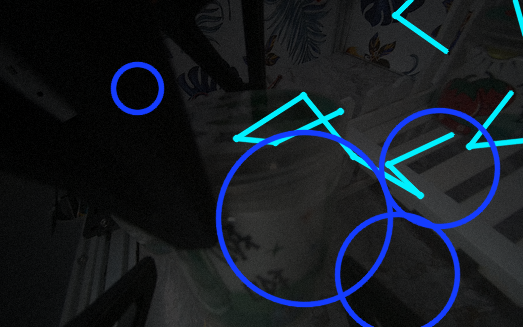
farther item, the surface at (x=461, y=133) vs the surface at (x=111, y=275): The surface at (x=111, y=275)
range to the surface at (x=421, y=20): 51.3 centimetres
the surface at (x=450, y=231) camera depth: 13.8 centimetres
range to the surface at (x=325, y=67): 63.1 centimetres
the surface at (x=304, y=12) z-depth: 62.1 centimetres
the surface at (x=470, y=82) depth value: 18.6 centimetres
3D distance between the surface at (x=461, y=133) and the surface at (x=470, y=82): 4.6 centimetres
